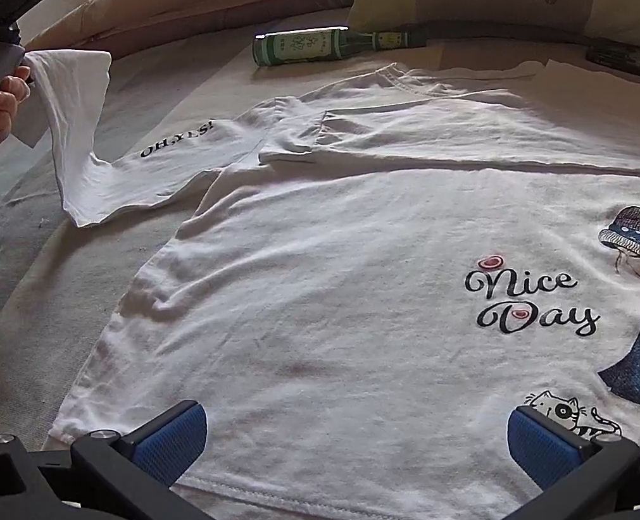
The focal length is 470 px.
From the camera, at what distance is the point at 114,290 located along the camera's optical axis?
0.340 meters

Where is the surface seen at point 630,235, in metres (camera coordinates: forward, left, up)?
(0.255, -0.197, 0.020)

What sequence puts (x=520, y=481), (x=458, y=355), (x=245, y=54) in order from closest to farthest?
(x=520, y=481) → (x=458, y=355) → (x=245, y=54)

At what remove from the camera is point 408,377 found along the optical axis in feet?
0.734

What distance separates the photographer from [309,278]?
0.291 metres

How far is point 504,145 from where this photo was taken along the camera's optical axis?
0.354 meters

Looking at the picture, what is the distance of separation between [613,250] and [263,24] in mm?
873

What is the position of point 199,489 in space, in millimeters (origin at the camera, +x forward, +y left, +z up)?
(204, 60, -109)

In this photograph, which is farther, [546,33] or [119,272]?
[546,33]

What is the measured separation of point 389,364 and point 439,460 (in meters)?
0.059

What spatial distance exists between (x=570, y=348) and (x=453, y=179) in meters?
0.163

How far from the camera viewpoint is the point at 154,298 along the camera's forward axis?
31.3cm

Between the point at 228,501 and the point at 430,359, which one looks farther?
the point at 430,359

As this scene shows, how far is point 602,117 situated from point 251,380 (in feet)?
1.213

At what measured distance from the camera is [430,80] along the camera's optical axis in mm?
485

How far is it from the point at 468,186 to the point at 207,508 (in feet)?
0.870

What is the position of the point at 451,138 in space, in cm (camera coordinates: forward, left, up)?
(37.7, -10.8, 10.4)

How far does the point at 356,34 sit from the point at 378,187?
36.3 centimetres

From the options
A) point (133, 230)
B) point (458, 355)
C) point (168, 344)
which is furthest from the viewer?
point (133, 230)

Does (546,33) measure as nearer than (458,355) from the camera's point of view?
No

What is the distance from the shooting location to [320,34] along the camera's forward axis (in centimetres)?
60.2

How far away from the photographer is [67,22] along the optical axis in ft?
3.397

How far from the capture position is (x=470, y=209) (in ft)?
0.998
